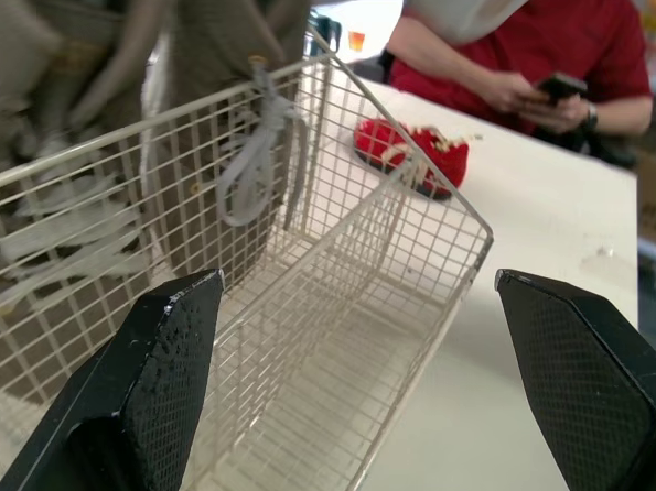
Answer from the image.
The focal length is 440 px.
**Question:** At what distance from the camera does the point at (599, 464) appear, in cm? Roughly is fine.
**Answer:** Around 7 cm.

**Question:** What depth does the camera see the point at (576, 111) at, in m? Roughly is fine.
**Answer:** Approximately 0.85 m.

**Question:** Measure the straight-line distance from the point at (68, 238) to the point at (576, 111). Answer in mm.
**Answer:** Around 942 mm, point to point.

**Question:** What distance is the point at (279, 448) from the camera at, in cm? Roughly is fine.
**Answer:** The camera is 25 cm from the point at (279, 448).

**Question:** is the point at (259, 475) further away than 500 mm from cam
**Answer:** No

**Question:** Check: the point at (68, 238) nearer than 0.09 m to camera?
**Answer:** No

